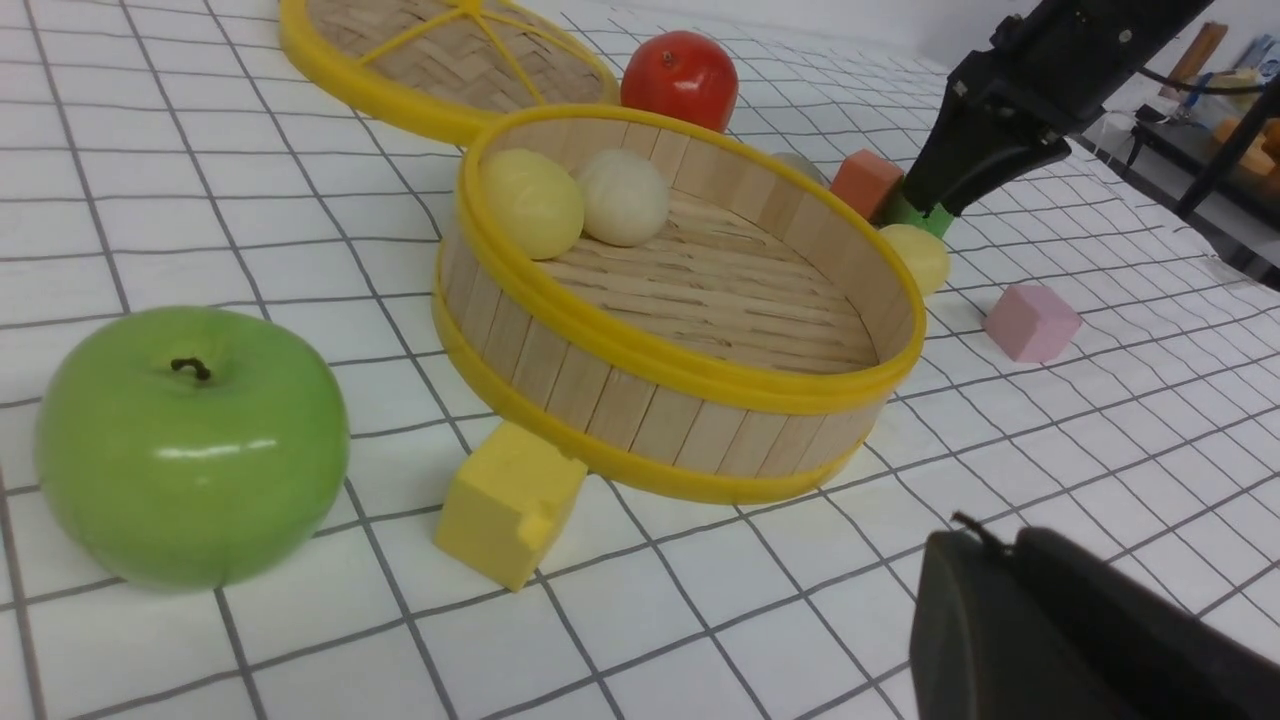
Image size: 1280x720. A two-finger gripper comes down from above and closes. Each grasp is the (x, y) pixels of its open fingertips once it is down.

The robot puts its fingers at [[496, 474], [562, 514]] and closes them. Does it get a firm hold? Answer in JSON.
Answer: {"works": false, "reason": "too_narrow"}

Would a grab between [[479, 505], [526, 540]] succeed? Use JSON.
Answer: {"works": false, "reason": "too_narrow"}

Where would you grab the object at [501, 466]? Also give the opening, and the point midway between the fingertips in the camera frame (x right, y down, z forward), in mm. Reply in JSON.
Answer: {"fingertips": [[434, 480], [578, 563]], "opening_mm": 57, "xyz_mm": [-47, 51, 308]}

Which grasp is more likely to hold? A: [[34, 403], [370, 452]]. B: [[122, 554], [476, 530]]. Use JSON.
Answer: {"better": "A", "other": "slips"}

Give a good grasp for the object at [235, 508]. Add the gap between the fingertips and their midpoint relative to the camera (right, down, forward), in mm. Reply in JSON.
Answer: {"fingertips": [[7, 456], [368, 458]], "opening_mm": 90, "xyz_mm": [-123, 24, 253]}

